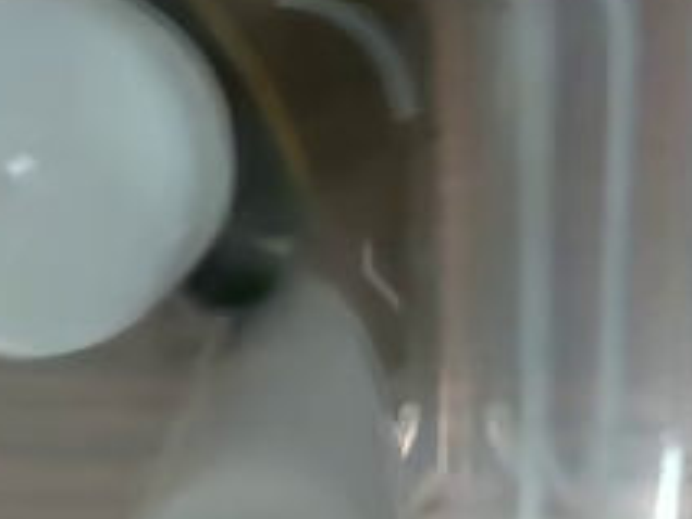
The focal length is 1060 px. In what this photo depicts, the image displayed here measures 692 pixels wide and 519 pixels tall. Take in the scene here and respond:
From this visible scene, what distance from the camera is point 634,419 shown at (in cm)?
20.8

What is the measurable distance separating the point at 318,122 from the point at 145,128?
11.7cm

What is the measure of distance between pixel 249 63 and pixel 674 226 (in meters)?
0.083

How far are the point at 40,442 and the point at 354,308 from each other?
0.069m

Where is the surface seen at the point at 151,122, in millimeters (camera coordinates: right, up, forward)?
(-15, 10, 79)

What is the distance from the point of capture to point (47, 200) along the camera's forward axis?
0.258 feet

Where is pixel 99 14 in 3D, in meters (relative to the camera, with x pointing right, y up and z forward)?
(-0.019, 0.018, 0.078)

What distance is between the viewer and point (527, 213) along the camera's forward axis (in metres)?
0.199

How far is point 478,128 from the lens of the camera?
0.641ft

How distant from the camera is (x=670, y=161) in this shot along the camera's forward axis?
19.7 cm

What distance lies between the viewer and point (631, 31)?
19.2 cm

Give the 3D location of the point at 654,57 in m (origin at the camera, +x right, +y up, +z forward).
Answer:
(0.053, 0.036, 0.193)

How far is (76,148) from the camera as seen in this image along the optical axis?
0.257 ft

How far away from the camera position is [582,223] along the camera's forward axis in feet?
0.655

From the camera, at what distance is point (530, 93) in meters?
0.194

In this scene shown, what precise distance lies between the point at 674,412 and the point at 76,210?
157 millimetres
